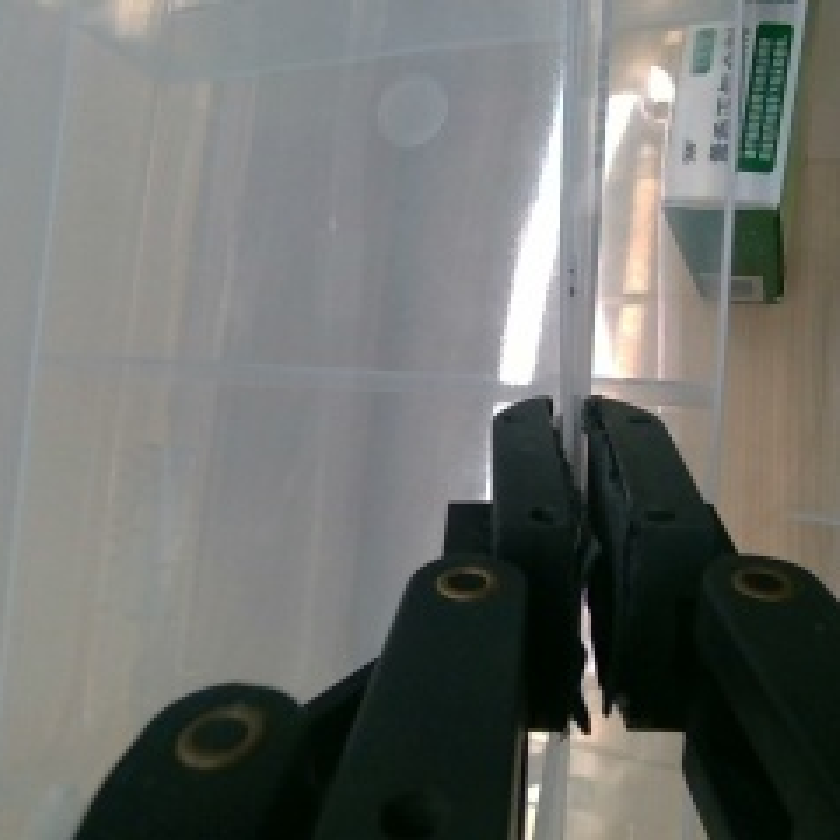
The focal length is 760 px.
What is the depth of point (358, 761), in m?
0.055
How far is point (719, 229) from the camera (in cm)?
18.9
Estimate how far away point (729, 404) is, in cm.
26.4
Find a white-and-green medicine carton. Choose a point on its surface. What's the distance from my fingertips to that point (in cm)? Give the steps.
Where the fingertips would meet: pixel (559, 469), depth ≈ 11.4 cm
White-and-green medicine carton: pixel (719, 162), depth ≈ 17.7 cm
Forward = object depth - fingertip depth = 17.7 - 11.4 = 6.3 cm
Right of the fingertips ≈ 4.3 cm
Down from the fingertips ≈ -6.7 cm
Straight-line distance = √(forward² + right² + down²) = √(6.3² + 4.3² + (-6.7)²) = 10.2 cm
